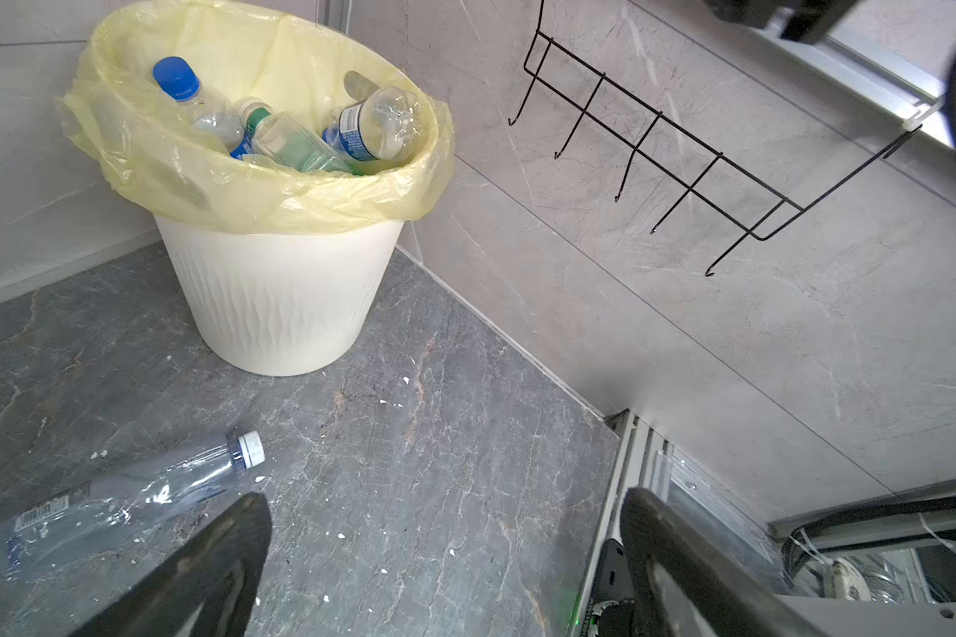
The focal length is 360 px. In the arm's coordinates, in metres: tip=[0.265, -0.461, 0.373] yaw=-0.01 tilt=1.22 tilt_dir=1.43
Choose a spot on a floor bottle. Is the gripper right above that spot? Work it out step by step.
Floor bottle: pixel (154, 488)
Spot straight below the gripper: (323, 622)
Offset right in the picture ≈ -0.166 m
Offset up in the picture ≈ 0.080 m
Picture right, in the arm's axes = (cos(yaw), sin(yaw)) = (cos(-0.01), sin(-0.01)) = (1.000, -0.010)
Picture up, in the arm's axes = (-sin(yaw), cos(yaw)) = (0.010, 1.000)
Move = offset right × picture right + offset up × picture up = -0.166 × (1.000, -0.010) + 0.080 × (0.010, 1.000) = (-0.165, 0.082) m
Target = tip + move = (0.265, -0.461) + (-0.165, 0.082) = (0.100, -0.379) m
Distance to move = √((-0.165)² + 0.082²) = 0.184 m
Lined up (within 0.02 m)? 0.184 ≥ 0.02, so no
